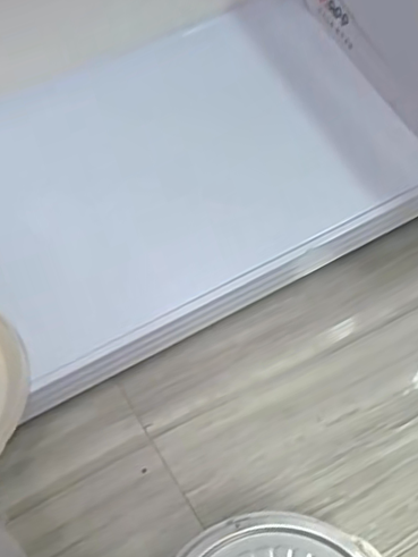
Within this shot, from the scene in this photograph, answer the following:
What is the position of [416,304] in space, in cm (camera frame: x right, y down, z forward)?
(26.8, 3.7, 88.8)

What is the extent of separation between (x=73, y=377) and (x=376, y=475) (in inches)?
14.00

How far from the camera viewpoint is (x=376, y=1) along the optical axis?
859 mm

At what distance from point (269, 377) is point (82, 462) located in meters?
0.246

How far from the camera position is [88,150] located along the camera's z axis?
98.0 cm

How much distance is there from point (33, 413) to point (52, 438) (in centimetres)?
10.3

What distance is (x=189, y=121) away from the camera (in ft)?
3.336

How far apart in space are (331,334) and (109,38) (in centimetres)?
52.2

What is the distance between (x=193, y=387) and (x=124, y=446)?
0.110 meters

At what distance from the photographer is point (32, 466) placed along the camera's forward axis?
77.1cm

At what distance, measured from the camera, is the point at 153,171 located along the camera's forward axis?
1039 mm

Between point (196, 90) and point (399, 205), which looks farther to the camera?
point (196, 90)

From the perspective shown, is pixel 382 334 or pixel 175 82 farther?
pixel 175 82

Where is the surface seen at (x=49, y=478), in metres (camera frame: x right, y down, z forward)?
(-0.182, 0.228, 0.760)

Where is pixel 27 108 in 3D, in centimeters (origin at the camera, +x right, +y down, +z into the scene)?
(-22.9, -21.0, 90.6)

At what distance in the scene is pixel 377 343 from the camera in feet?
2.807

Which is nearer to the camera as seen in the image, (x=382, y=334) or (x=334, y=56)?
(x=382, y=334)

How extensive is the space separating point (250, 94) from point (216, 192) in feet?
0.493

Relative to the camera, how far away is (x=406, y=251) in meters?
0.935

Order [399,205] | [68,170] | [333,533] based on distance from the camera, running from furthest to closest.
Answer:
[68,170]
[399,205]
[333,533]

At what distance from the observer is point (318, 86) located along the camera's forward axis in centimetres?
101.8

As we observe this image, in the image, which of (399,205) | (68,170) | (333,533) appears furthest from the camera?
(68,170)

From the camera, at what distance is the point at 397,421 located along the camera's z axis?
791mm
